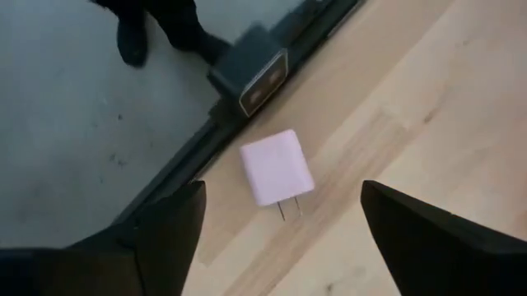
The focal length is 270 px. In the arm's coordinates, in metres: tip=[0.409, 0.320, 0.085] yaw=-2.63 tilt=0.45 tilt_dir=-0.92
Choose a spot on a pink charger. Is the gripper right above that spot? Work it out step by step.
Pink charger: at (276, 167)
Where the gripper would land: (285, 182)
Error right in the image ≈ -0.006 m
Error up in the image ≈ 0.010 m
Image right, in the arm's axes = (cos(yaw), sin(yaw)) = (cos(-2.63), sin(-2.63)) = (-0.872, -0.490)
Image up, in the arm's axes = (-sin(yaw), cos(yaw)) = (0.490, -0.872)
Move = error right × image right + error up × image up = -0.006 × (-0.872, -0.490) + 0.010 × (0.490, -0.872) = (0.010, -0.006) m
Goal = tip + move = (0.409, 0.320) + (0.010, -0.006) = (0.419, 0.314) m
Distance to move = √(0.010² + (-0.006)²) = 0.012 m
Lined up (within 0.02 m)? 0.012 < 0.02, so yes
